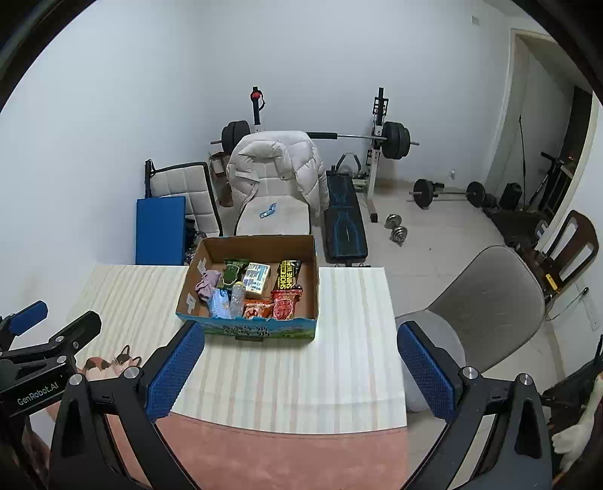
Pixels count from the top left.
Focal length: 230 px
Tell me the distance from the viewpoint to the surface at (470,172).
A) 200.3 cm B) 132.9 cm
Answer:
A
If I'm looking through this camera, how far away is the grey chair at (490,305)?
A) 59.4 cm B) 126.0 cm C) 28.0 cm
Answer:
A
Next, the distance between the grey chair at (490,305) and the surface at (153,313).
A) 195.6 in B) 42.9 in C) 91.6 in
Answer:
B
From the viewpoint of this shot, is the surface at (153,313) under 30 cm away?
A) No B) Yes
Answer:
A
